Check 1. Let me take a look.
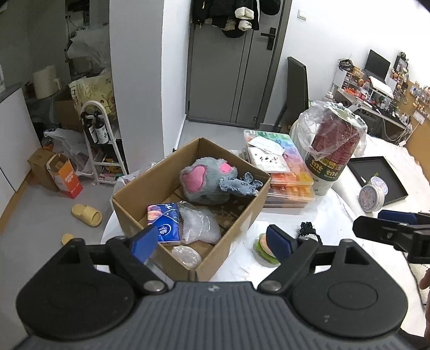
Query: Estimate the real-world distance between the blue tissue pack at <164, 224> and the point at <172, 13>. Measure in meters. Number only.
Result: 0.942
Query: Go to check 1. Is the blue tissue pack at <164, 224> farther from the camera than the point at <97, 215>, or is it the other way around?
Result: point at <97, 215>
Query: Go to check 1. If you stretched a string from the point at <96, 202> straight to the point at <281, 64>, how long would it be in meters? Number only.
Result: 1.829
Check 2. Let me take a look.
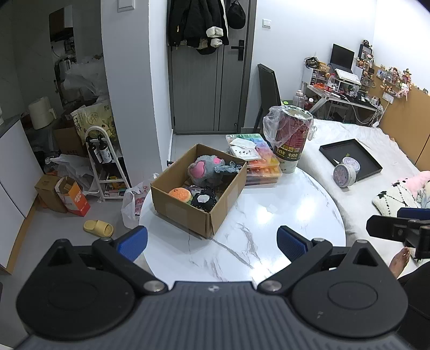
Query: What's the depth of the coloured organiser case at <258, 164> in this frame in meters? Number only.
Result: 0.573
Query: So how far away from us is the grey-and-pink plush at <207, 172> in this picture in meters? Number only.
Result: 0.499
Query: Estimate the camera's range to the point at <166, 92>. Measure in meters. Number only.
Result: 1.587
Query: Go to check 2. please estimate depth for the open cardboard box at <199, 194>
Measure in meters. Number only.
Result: 0.470
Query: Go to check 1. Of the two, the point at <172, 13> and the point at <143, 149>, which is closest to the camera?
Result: point at <172, 13>
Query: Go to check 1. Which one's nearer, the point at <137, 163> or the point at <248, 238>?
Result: point at <248, 238>
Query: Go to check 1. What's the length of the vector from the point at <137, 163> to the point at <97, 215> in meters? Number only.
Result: 0.407
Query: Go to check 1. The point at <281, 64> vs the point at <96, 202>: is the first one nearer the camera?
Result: nope
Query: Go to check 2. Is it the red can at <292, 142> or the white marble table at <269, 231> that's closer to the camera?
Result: white marble table
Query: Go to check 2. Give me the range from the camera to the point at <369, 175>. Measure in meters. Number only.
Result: 1.022
